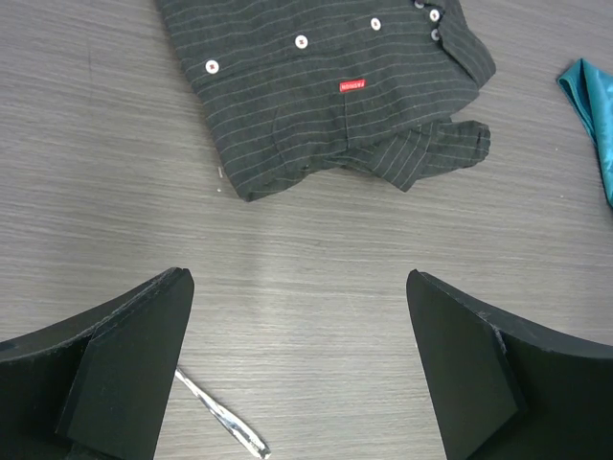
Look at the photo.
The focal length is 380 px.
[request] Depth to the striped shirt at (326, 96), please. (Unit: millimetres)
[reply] 347 mm
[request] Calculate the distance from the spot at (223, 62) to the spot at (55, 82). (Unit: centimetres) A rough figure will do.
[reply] 15 cm
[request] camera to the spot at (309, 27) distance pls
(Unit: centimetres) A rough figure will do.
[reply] 35 cm
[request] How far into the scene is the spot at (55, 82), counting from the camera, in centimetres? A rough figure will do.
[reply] 33 cm
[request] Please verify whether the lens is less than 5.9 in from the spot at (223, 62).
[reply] no
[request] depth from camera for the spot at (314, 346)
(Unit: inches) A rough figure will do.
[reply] 15 in
